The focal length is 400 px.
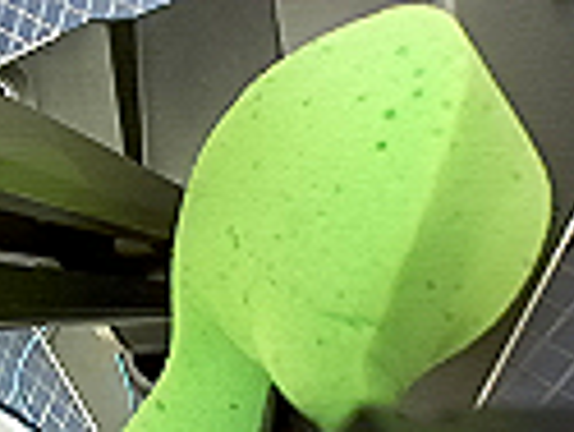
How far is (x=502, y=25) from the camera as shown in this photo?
1.108ft

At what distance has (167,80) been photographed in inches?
18.24

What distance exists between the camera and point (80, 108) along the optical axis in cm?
44.8

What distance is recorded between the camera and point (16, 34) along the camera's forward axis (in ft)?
2.596

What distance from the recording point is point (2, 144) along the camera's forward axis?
0.123m

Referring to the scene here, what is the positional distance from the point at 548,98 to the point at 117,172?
330 mm

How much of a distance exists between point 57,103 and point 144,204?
36.5 cm

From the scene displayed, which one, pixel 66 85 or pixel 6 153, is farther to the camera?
pixel 66 85

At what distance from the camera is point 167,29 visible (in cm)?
46.9

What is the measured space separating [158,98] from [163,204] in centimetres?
30.9

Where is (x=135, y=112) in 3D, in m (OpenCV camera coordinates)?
(-0.180, -0.123, 0.459)

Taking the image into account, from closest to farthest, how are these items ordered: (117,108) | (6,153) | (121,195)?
(6,153) → (121,195) → (117,108)

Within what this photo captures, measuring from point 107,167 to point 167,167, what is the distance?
0.968 ft

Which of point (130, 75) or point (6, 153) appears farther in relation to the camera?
point (130, 75)

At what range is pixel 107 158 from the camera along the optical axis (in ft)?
0.551

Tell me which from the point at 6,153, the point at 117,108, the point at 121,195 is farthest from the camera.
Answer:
the point at 117,108

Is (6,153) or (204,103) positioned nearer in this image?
(6,153)

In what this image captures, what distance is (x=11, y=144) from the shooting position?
126 mm

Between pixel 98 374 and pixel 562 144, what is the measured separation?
1.662ft

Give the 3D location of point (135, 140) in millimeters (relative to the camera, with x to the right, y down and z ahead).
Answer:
(-177, -89, 452)

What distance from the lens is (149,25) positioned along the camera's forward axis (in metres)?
0.477

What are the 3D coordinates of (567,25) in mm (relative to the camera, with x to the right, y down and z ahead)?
(210, -144, 328)

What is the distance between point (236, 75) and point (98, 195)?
308 millimetres
